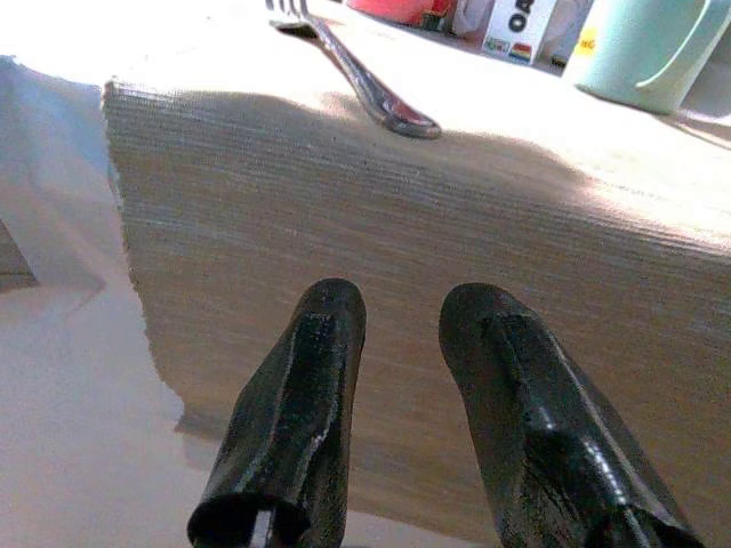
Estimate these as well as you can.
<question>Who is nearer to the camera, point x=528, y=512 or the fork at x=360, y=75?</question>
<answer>Point x=528, y=512.</answer>
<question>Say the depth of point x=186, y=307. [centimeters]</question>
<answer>~15.3 centimeters.</answer>
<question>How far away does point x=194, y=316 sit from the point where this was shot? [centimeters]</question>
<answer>~15.5 centimeters.</answer>
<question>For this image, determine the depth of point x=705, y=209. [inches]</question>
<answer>~5.6 inches.</answer>
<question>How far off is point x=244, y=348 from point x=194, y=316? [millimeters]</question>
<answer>~21 millimeters.</answer>
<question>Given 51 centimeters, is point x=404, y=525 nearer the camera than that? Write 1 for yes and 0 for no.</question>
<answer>1</answer>
